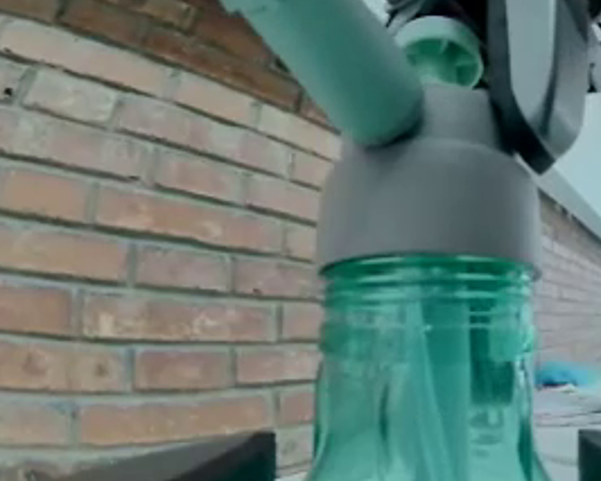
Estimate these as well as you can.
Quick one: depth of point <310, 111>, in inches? about 22.5 in
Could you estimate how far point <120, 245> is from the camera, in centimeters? about 40.8 cm
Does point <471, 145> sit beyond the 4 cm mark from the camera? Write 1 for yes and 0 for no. 1
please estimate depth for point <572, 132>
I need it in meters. about 0.073 m
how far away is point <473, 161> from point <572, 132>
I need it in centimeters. about 3.6 cm
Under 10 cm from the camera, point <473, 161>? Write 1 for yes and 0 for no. 1
